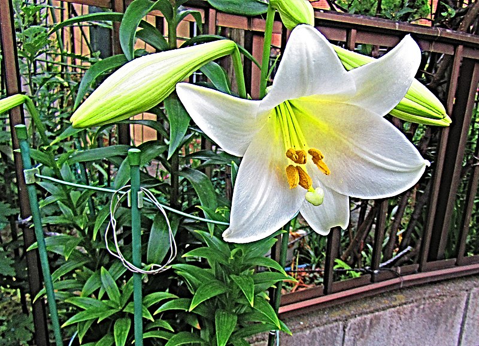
depth gap the thin wire at (149, 201) vs the white petal at (361, 150) (cm):
7
the green flower bud at (145, 83) depth value (cm):
35
front-most of the spot at (300, 122), the spot at (370, 104):
spot at (370, 104)
spatial distance the flower center at (298, 151) to the white petal at (361, 150) (cm):
4
distance from camera to the flower center at (298, 151) (cm):
42
which farther the spot at (369, 89) or the spot at (336, 211):
spot at (336, 211)
distance the green flower bud at (145, 83) to the thin wire at (149, 201) (cm):
16
point-to-point distance the spot at (300, 122)–the spot at (370, 104) (cm):
7
